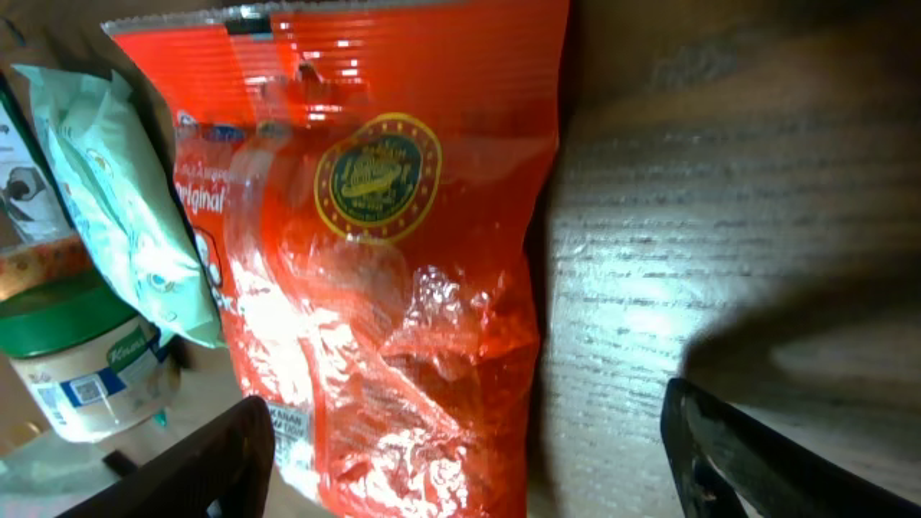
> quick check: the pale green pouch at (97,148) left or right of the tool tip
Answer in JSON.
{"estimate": "left"}
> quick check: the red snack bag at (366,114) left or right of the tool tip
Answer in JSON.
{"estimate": "left"}
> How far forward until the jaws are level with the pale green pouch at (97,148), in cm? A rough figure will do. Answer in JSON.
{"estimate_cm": 10}
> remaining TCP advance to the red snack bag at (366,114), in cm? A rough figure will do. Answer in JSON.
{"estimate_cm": 3}
